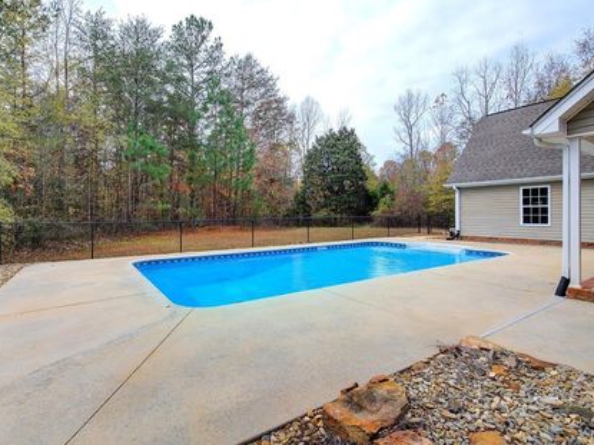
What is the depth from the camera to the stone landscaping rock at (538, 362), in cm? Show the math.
Edges: (515, 353), (555, 367)
Real size across the view ≈ 33.0 cm
Apparent size = √((555 − 515)² + (367 − 353)²) = 42 px
Focal length ≈ 310 px
Distance from the camera = focal length × real size ÷ apparent size = 310 × 33.0 ÷ 42 = 243.6 cm
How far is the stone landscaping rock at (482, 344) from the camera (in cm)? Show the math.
Edges: (458, 343), (500, 346)
Real size across the view ≈ 37.6 cm
Apparent size = √((500 − 458)² + (346 − 343)²) = 42 px
Distance from the camera = focal length × real size ÷ apparent size = 310 × 37.6 ÷ 42 = 277.5 cm
